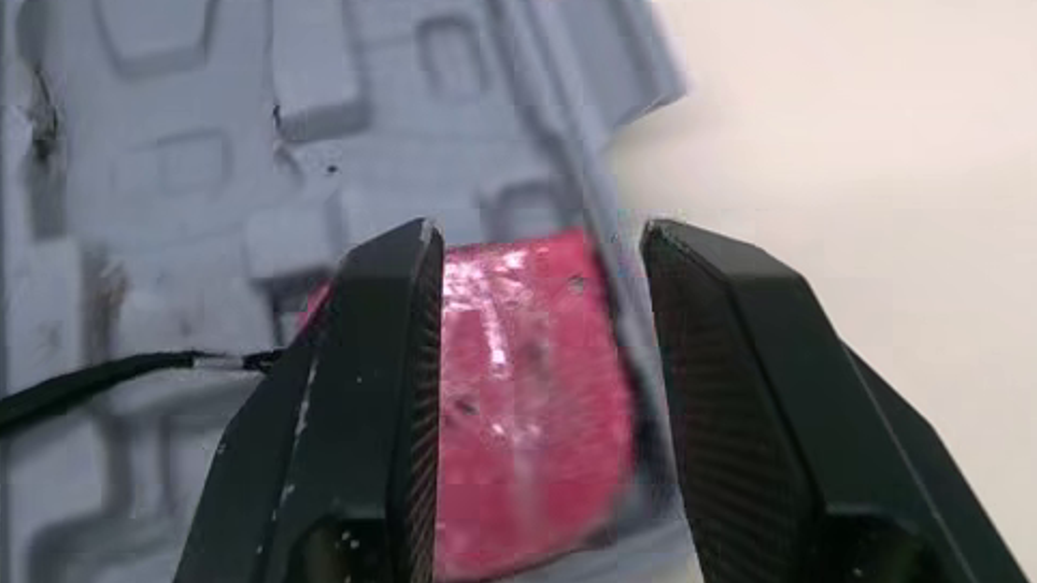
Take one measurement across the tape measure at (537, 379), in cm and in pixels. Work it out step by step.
Actual size ~ 5.8 cm
Edge pixels: (533, 567), (541, 238)
Apparent size = sqrt((541 - 533)**2 + (567 - 238)**2) = 329 px
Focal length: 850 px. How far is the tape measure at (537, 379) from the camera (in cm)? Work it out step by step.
Depth = focal length * actual size / apparent size = 850 * 5.8 / 329 = 15.0 cm
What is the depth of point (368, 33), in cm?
20.0
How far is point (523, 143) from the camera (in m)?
0.19
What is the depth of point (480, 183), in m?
0.18
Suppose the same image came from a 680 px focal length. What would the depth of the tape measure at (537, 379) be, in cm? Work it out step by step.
Depth = focal length * actual size / apparent size = 680 * 5.8 / 329 = 12.0 cm
